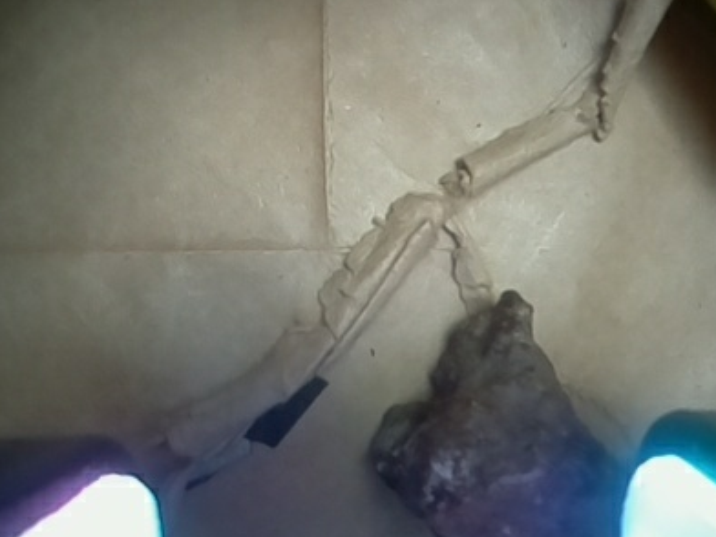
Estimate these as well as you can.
Q: Would you say the rock at (x=501, y=446) sits under 48mm away from the camera? Reply YES or NO.
A: NO
Q: Estimate the distance that separates the surface at (x=66, y=28) and the rock at (x=501, y=446). In millimetres, please. A rough figure will do. Just the number.
A: 89
Q: How far is the brown paper liner at (x=83, y=90) from me, looking through this camera (millimetres)? A rough figure will do. Just the number.
A: 91
